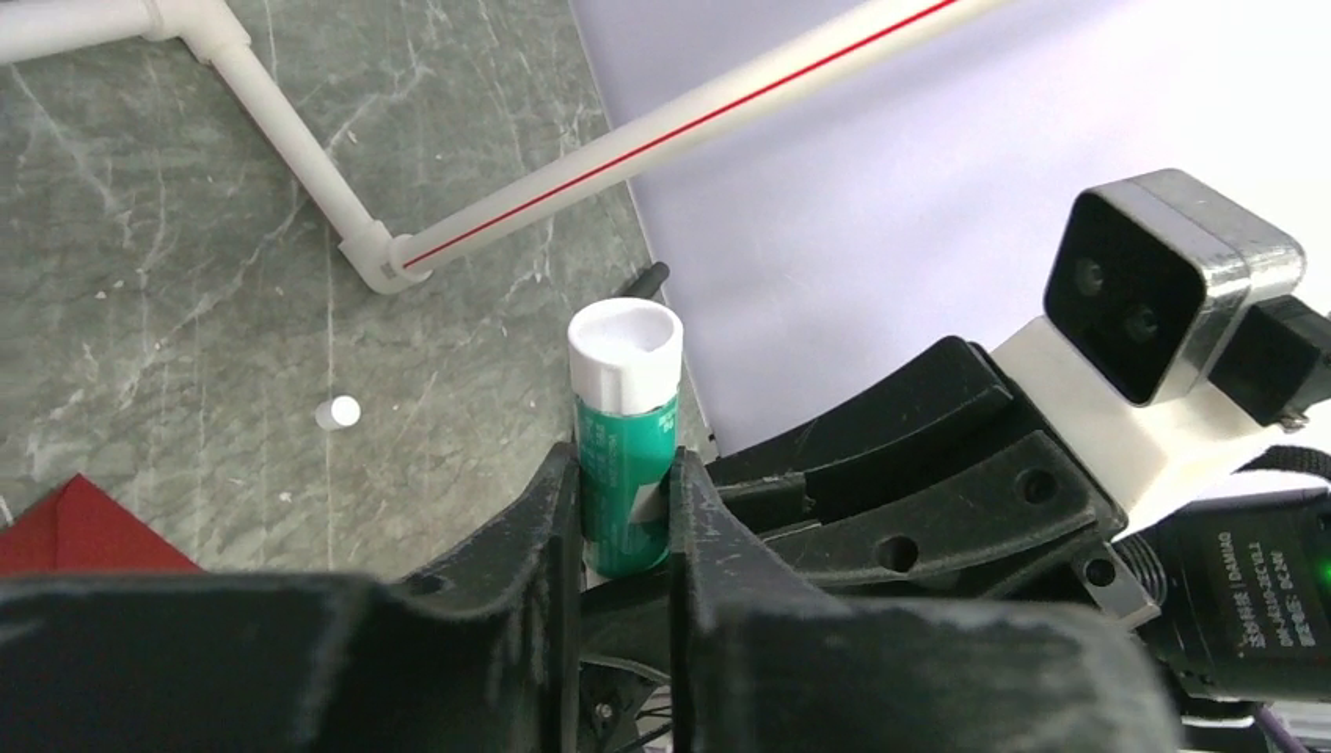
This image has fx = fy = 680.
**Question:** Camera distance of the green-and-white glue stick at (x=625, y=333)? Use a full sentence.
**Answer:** The distance from the camera to the green-and-white glue stick at (x=625, y=333) is 0.115 m.

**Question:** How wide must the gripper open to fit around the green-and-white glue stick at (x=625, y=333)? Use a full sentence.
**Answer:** The breadth of the green-and-white glue stick at (x=625, y=333) is about 0.019 m.

